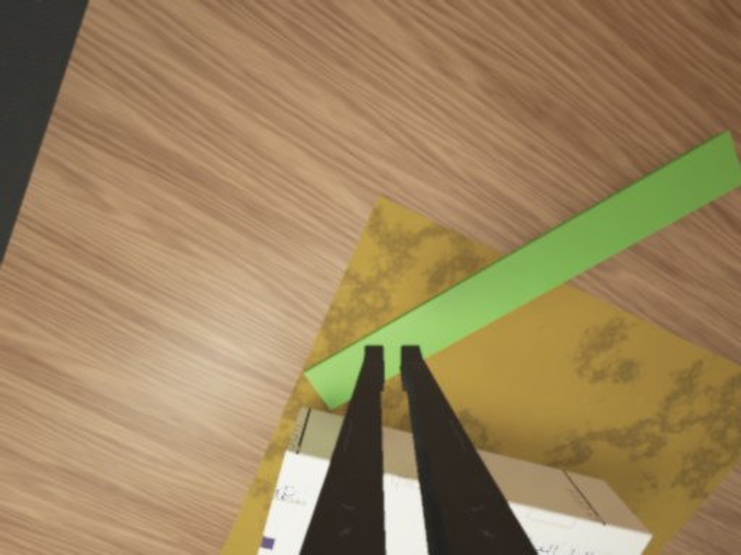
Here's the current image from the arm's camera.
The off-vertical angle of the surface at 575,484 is 0 deg.
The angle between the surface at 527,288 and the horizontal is 0 deg.
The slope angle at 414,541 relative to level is 0 deg.
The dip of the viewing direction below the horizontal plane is 77 deg.
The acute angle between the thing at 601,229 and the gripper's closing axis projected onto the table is 31 deg.
